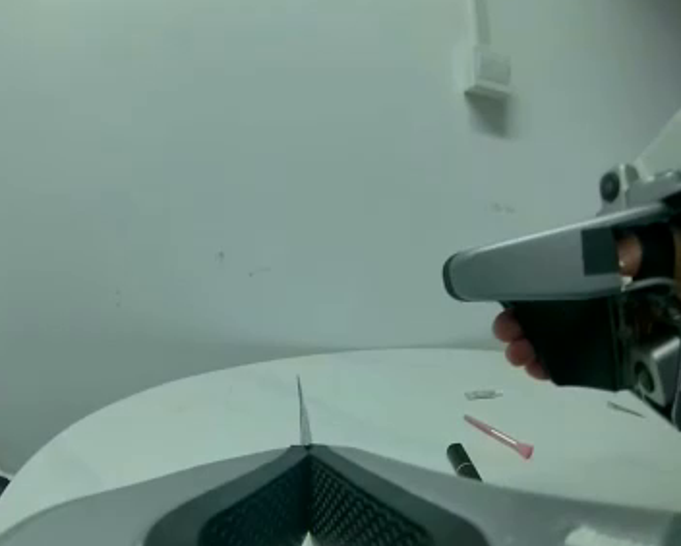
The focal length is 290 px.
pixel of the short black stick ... x=465, y=463
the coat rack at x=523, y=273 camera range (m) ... no coat rack visible
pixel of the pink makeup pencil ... x=496, y=434
